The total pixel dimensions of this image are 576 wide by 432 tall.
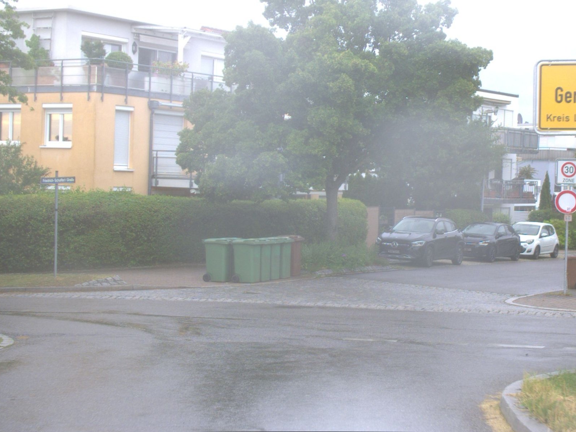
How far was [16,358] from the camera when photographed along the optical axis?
45.8 feet

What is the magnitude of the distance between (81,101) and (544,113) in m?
31.9

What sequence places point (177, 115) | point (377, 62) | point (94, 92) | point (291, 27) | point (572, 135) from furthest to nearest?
point (177, 115) > point (94, 92) > point (291, 27) > point (377, 62) > point (572, 135)

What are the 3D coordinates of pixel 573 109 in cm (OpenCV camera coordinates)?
(252, -93, 1084)

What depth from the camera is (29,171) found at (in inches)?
1512

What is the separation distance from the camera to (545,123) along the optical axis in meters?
10.9

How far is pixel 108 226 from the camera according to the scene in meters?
34.5

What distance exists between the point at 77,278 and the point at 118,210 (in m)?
5.29

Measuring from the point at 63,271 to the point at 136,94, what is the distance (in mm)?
8964

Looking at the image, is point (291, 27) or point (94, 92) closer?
point (291, 27)

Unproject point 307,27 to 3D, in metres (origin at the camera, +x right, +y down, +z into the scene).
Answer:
(0.58, -5.58, 36.81)

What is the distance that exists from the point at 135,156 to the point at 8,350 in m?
27.6

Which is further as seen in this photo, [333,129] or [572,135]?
[333,129]

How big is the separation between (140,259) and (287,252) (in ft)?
18.0

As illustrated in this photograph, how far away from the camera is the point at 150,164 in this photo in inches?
1676

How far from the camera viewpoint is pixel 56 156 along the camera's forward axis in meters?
41.9

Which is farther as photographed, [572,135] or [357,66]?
[357,66]

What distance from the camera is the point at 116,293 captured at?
91.3ft

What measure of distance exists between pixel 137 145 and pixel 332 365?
2971 centimetres

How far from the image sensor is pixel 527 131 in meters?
10.9

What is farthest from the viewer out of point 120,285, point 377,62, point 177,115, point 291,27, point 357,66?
point 177,115

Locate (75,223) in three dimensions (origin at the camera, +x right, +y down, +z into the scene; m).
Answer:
(-5.91, 0.19, 34.36)

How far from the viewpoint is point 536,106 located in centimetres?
1093
